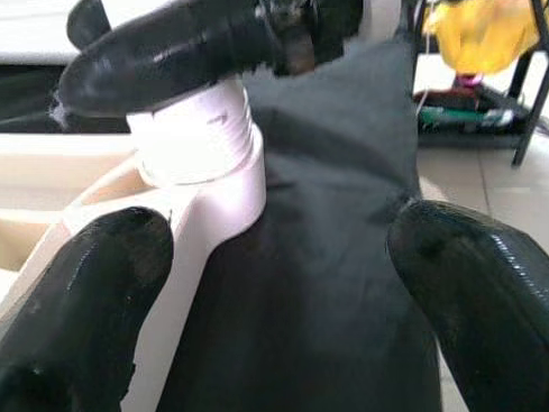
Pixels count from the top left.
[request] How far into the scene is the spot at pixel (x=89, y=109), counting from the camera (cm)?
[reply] 14.3 centimeters
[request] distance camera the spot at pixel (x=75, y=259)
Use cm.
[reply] 7.0 centimeters
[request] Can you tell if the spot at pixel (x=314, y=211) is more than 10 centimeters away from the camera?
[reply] yes
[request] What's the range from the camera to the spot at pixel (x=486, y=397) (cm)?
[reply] 7.2 centimeters
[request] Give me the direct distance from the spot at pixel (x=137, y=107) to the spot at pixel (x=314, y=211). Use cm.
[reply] 10.7 centimeters
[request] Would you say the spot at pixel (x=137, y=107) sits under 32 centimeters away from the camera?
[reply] yes
